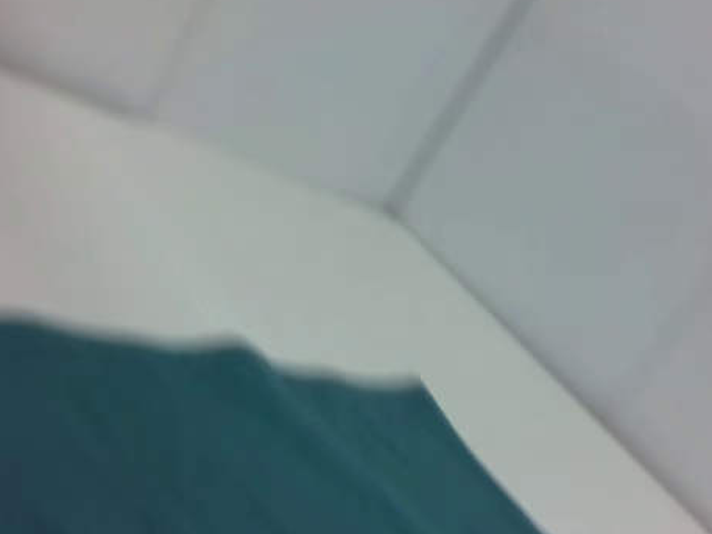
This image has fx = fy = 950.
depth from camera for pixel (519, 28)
Depth: 45.3 inches.
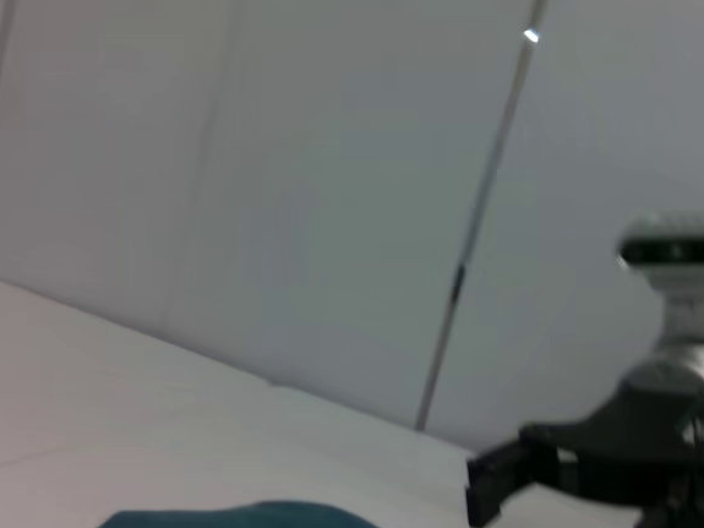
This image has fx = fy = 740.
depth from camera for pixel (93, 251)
Depth: 42.3 inches.
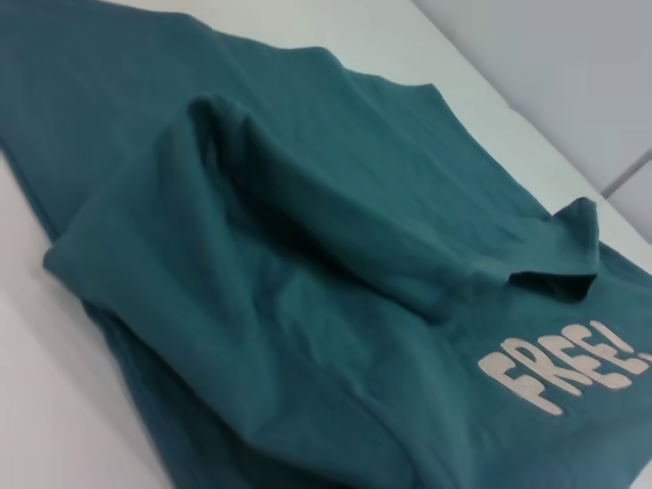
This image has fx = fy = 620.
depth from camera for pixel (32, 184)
Depth: 10.7 inches.
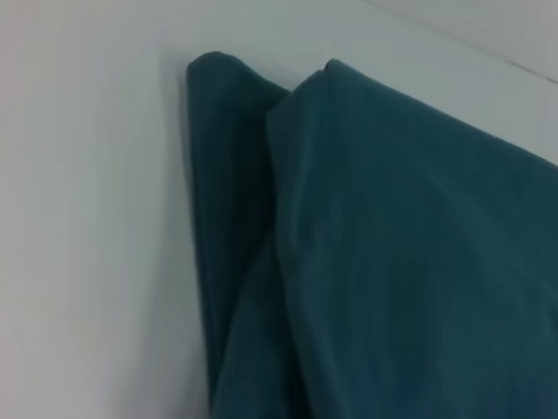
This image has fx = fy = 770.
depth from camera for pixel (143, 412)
Depth: 8.2 inches.
